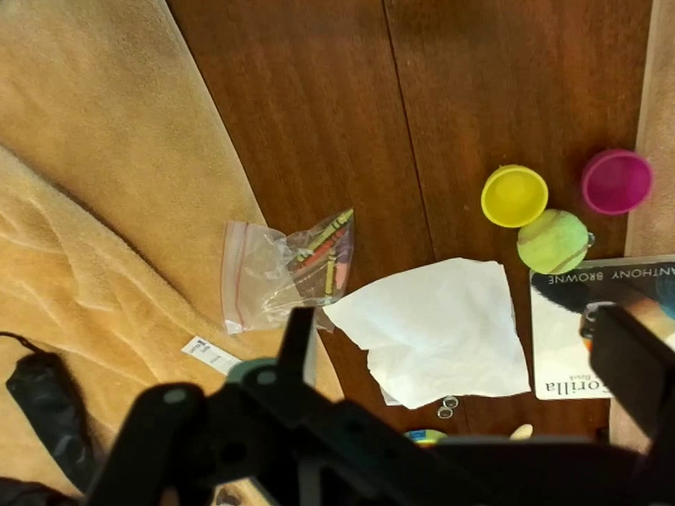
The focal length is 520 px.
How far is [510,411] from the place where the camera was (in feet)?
2.101

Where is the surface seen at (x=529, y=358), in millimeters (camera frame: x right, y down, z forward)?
(219, 120, 580)

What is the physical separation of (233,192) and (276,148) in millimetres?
69

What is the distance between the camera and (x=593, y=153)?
1.513 ft

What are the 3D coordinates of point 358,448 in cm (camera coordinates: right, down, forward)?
(0.4, 3.3, 8.6)

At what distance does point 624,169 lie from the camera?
45.0 centimetres

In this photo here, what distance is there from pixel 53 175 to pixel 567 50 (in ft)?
1.690

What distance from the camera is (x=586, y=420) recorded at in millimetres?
628

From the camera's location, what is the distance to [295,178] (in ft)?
1.713

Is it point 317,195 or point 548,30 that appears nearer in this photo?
point 548,30

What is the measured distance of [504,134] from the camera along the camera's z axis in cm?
46.7

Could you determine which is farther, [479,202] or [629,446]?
[629,446]

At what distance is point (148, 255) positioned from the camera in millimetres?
588

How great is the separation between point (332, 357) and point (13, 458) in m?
0.583

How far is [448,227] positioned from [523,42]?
18.3 centimetres

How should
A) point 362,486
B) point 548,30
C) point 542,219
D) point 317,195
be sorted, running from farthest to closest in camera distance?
point 317,195 > point 542,219 > point 548,30 > point 362,486

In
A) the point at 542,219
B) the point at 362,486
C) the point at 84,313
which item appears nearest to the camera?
the point at 362,486

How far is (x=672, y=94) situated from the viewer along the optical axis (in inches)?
16.73

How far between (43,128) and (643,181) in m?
0.576

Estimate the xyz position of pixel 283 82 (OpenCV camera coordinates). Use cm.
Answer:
(-5.0, -15.7, 47.7)

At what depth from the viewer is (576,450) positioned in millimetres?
93

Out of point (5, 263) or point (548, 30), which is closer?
point (548, 30)

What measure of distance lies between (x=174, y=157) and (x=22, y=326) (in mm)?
334
